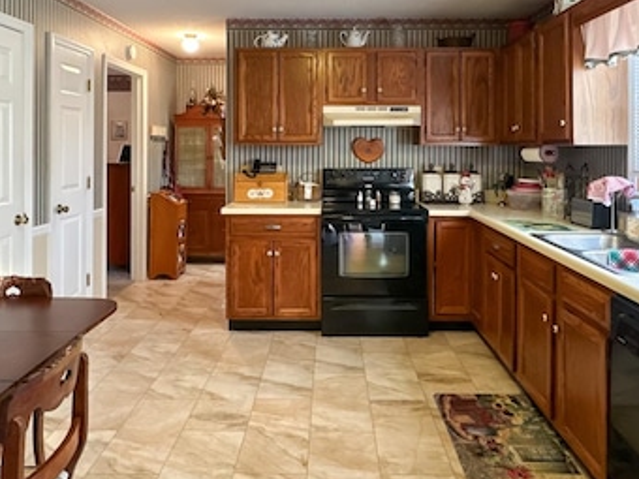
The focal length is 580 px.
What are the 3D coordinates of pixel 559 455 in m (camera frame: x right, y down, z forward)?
(1.01, 0.91, 2.57)

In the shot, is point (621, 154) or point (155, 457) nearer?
point (155, 457)

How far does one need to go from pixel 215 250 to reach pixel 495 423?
14.6ft

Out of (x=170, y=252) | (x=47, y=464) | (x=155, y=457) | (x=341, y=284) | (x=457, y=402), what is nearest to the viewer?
(x=47, y=464)

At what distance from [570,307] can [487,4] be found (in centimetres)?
260

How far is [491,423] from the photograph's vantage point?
2.85 m

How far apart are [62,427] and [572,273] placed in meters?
2.43

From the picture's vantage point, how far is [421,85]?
437 cm

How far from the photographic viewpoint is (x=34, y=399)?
4.04 feet

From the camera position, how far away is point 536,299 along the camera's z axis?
2.90 meters

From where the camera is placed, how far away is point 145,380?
3305mm

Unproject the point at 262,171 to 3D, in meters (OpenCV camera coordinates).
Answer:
(-0.46, -0.55, 4.58)

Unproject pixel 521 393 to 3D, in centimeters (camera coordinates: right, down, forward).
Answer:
(107, 81, 320)

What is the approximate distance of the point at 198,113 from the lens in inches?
254

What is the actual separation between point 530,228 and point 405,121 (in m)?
1.50

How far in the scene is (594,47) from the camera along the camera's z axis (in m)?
3.10

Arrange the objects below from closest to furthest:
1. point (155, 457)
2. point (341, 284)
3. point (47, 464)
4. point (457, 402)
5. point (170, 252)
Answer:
1. point (47, 464)
2. point (155, 457)
3. point (457, 402)
4. point (341, 284)
5. point (170, 252)

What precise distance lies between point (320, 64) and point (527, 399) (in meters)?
2.69

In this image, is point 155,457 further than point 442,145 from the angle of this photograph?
No

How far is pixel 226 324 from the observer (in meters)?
4.39

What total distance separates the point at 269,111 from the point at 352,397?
7.43 feet

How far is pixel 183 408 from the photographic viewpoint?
296 cm

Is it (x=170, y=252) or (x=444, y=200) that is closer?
(x=444, y=200)
